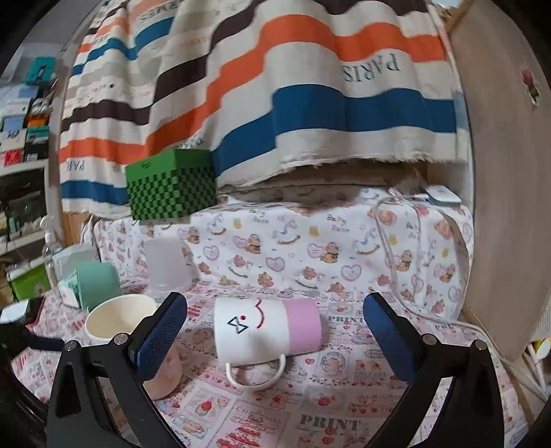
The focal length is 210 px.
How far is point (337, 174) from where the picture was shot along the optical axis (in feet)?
1.39

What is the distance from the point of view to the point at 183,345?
23.5 centimetres

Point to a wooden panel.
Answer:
(507,172)

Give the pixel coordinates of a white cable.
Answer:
[392, 262]

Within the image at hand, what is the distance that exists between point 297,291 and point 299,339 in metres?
0.18

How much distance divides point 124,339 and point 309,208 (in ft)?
1.02

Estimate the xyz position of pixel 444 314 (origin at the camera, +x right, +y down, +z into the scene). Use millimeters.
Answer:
(329, 161, 292)

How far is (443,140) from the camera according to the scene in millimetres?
256

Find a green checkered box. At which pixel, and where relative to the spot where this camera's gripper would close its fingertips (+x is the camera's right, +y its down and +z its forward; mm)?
(170, 185), offset (-203, -126, 234)

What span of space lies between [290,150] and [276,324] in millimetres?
202

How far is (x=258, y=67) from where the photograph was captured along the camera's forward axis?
11.22 inches

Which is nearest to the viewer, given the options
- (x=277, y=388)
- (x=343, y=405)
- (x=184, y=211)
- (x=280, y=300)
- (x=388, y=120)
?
(x=343, y=405)

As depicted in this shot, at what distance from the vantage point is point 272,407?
148 millimetres

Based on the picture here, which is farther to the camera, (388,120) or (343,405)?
(388,120)

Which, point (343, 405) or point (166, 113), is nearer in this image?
point (343, 405)

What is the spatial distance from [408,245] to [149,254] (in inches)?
18.78

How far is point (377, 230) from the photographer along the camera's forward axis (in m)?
0.31

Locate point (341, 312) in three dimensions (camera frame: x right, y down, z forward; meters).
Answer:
(0.100, 0.120, 0.294)

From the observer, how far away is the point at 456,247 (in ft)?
0.88

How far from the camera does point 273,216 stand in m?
0.35
